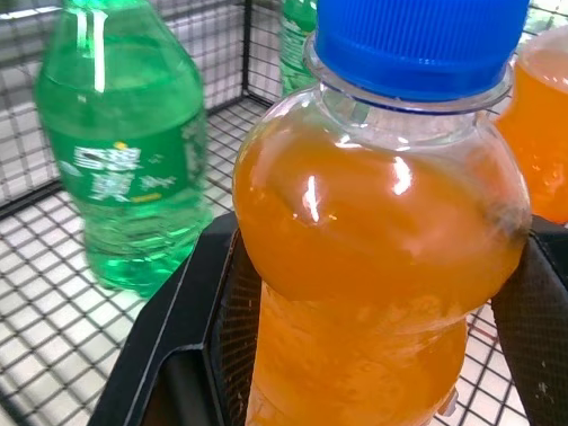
Prompt: please estimate depth for the spot at pixel (38, 224)
Give it in cm.
Response: 26 centimeters.

Prompt: Compare the spot at pixel (237, 417) with the spot at pixel (441, 376): which one is closer to the camera?
Response: The spot at pixel (237, 417).

Prompt: At what distance from the camera does the spot at pixel (489, 423) appear in cm?
Response: 19 centimeters.

Prompt: Between the spot at pixel (237, 417) and the spot at pixel (38, 224), how far is it in cm?
Response: 23 centimeters.

Prompt: the spot at pixel (1, 397) further than 9 centimeters from cam
Response: Yes.

